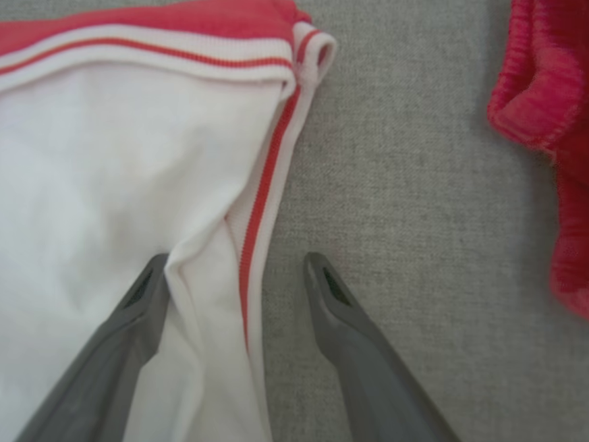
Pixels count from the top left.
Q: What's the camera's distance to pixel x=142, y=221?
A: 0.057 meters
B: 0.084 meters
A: B: 0.084 meters
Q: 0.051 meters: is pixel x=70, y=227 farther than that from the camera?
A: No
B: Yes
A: B: Yes
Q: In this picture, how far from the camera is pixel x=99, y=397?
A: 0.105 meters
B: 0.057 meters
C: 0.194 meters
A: B: 0.057 meters
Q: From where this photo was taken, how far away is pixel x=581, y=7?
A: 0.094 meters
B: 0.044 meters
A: A: 0.094 meters
